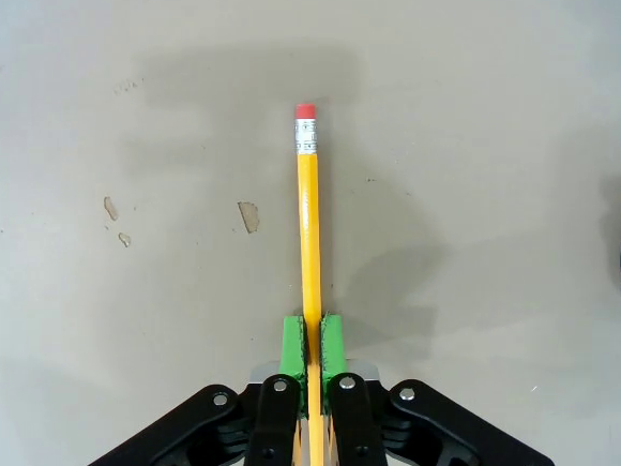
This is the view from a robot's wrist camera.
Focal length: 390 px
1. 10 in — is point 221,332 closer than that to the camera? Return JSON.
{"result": true}
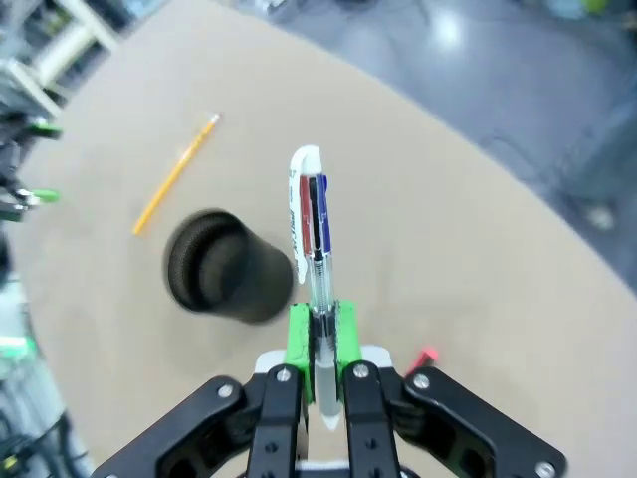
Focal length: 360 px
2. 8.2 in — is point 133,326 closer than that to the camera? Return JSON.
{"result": false}
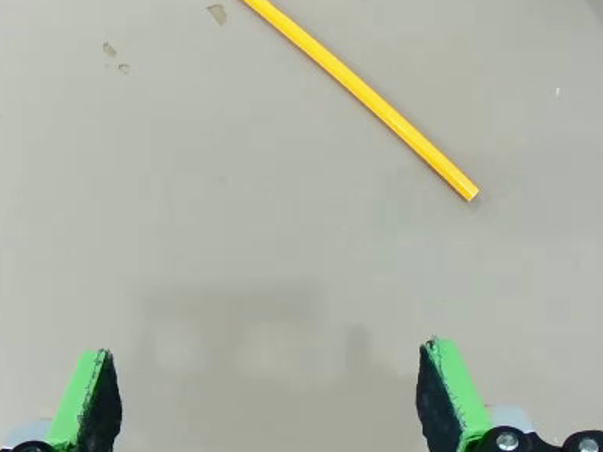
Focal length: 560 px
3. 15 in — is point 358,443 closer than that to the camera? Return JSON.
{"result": true}
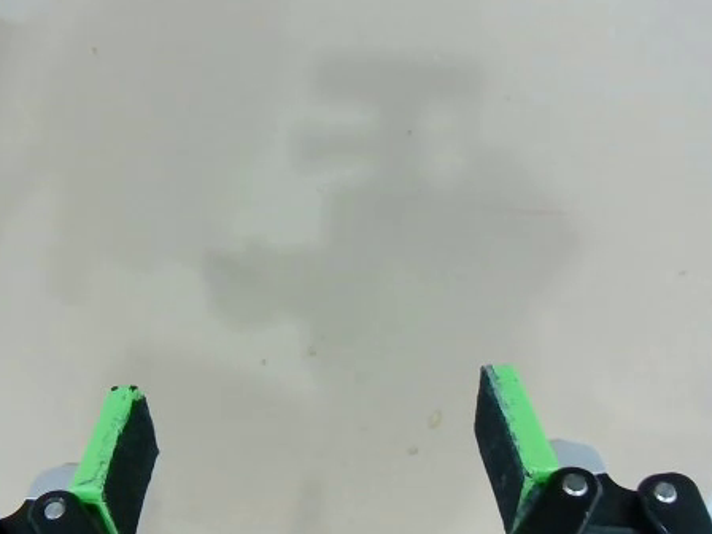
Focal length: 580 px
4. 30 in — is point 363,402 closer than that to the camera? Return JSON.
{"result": true}
